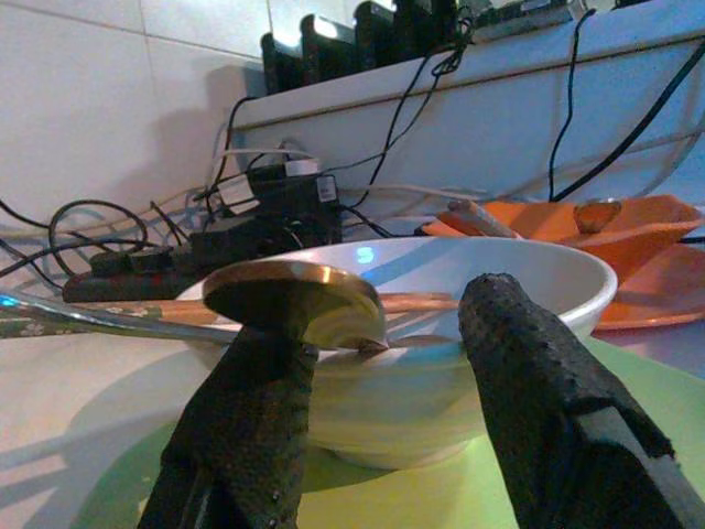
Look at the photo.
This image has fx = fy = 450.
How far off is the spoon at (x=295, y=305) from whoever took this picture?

Around 68 mm

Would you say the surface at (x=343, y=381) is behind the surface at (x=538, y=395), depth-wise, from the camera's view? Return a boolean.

True

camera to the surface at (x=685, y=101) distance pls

Around 416 mm

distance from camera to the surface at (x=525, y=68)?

Around 477 mm

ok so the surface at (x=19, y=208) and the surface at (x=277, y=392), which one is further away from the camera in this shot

The surface at (x=19, y=208)

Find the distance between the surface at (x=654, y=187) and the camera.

Around 452 mm

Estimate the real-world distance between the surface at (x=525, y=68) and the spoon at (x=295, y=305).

Around 503 mm

